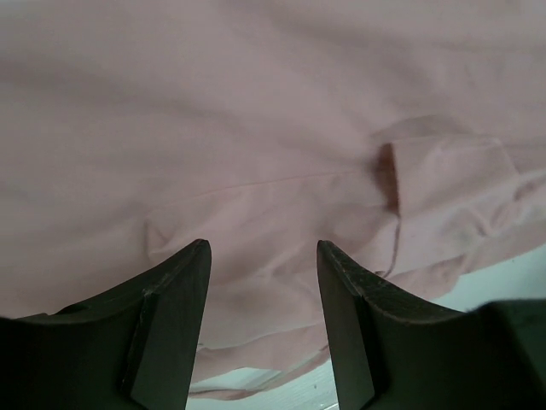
Question: Which of these is closer to the viewer: pixel (154, 374) or pixel (372, 163)?
[A] pixel (154, 374)
[B] pixel (372, 163)
Answer: [A]

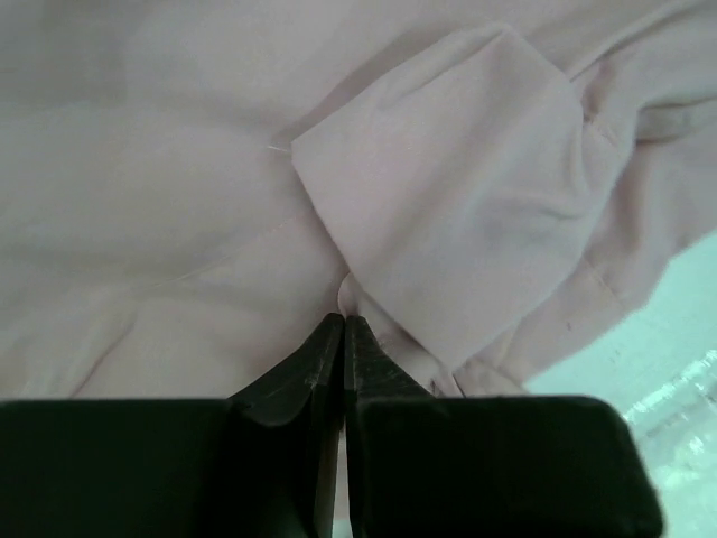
Question: Which of these is closer to the viewer: pixel (688, 402) or pixel (496, 130)?
[A] pixel (496, 130)
[B] pixel (688, 402)
Answer: [A]

